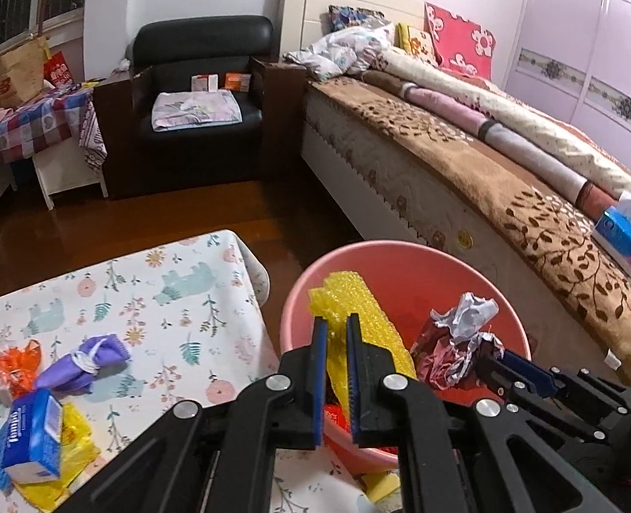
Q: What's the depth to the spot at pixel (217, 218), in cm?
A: 113.5 cm.
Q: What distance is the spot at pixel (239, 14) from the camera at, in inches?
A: 51.3 in.
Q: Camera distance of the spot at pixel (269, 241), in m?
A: 1.072 m.
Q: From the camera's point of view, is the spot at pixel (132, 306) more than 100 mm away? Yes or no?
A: Yes.
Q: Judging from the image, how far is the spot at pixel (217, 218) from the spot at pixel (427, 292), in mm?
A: 976 mm.
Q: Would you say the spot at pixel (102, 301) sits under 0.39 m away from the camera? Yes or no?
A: Yes.
